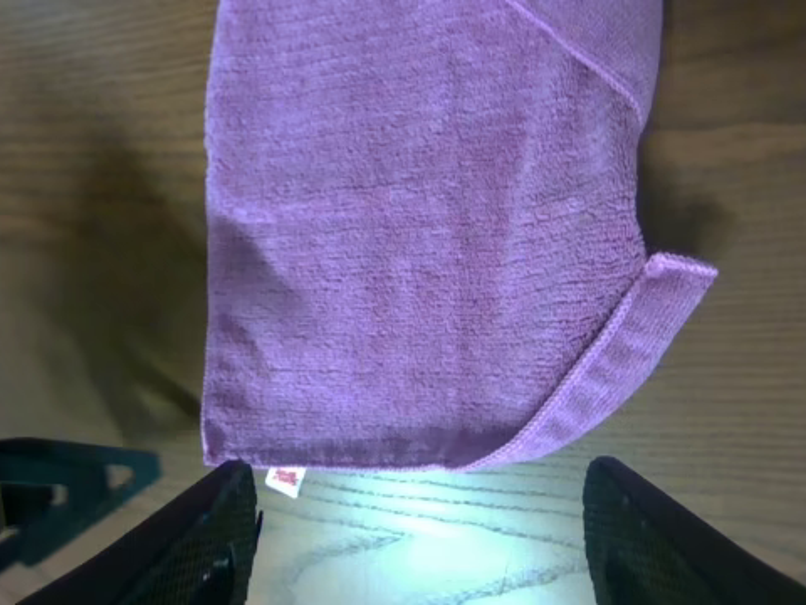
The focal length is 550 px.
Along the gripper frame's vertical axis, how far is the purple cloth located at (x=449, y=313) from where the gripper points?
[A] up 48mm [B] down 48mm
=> B
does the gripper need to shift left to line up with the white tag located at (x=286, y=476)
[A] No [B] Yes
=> B
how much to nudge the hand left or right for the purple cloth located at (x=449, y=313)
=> Right 17mm
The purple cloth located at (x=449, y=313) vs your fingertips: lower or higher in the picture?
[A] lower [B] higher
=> B
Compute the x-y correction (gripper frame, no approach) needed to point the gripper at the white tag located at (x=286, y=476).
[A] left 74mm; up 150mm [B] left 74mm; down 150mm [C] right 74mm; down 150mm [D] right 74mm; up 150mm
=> B
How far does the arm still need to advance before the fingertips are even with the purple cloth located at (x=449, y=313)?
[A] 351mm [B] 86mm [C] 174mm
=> C
